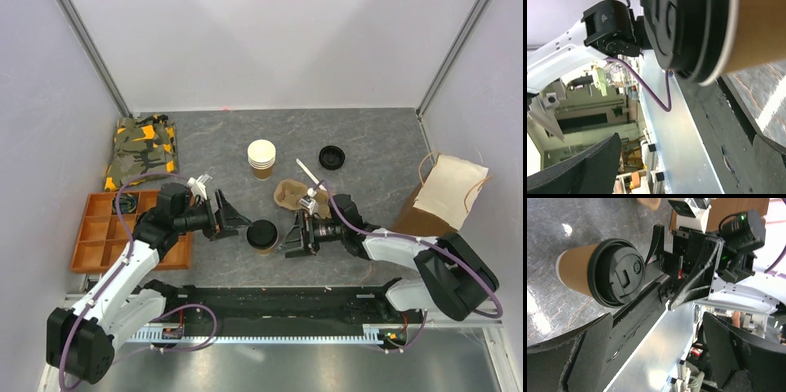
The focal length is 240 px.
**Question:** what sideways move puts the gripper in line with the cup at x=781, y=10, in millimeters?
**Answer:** 46 millimetres to the right

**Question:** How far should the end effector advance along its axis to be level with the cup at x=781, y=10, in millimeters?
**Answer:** 28 millimetres

